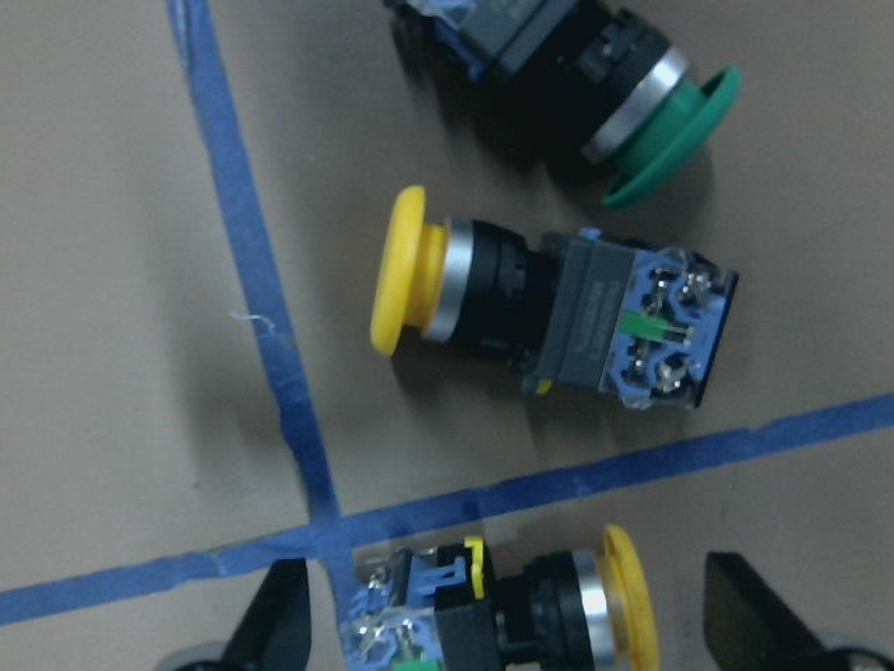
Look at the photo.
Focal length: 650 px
Operator: If a gradient fades the image to black at its top edge, which of the yellow button @ (558, 615) or the green button @ (613, 83) would be dimmed more?
Robot: the green button
Operator: Which side of the frame, right or left, holds the green button @ (613, 83)?
Robot: right
